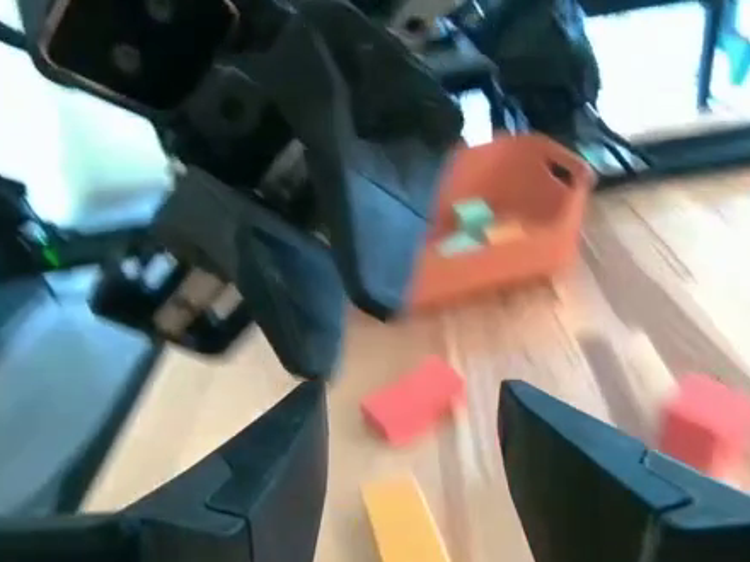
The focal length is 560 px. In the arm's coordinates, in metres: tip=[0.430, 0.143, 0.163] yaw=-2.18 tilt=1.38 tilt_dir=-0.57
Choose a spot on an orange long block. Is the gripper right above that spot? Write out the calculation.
Orange long block: pixel (408, 537)
Where the gripper would land: below the picture
Error right in the picture ≈ -0.021 m
Error up in the picture ≈ 0.081 m
Picture right, in the arm's axes = (cos(yaw), sin(yaw)) = (cos(-2.18), sin(-2.18)) = (-0.572, -0.820)
Picture up, in the arm's axes = (-sin(yaw), cos(yaw)) = (0.820, -0.572)
Move = error right · picture right + error up · picture up = -0.021 · (-0.572, -0.820) + 0.081 · (0.820, -0.572) = (0.078, -0.029) m
New position = tip + move = (0.430, 0.143) + (0.078, -0.029) = (0.508, 0.114) m
Distance to move = √(0.078² + (-0.029)²) = 0.083 m
Lined up (within 0.02 m)? 0.083 ≥ 0.02, so no
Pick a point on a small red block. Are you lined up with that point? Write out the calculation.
Small red block: pixel (413, 401)
Where the gripper would land: below the picture
Error right in the picture ≈ -0.013 m
Error up in the picture ≈ 0.173 m
Picture right, in the arm's axes = (cos(yaw), sin(yaw)) = (cos(-2.18), sin(-2.18)) = (-0.572, -0.820)
Picture up, in the arm's axes = (-sin(yaw), cos(yaw)) = (0.820, -0.572)
Move = error right · picture right + error up · picture up = -0.013 · (-0.572, -0.820) + 0.173 · (0.820, -0.572) = (0.149, -0.088) m
New position = tip + move = (0.430, 0.143) + (0.149, -0.088) = (0.579, 0.055) m
Distance to move = √(0.149² + (-0.088)²) = 0.173 m
Lined up (within 0.02 m)? 0.173 ≥ 0.02, so no
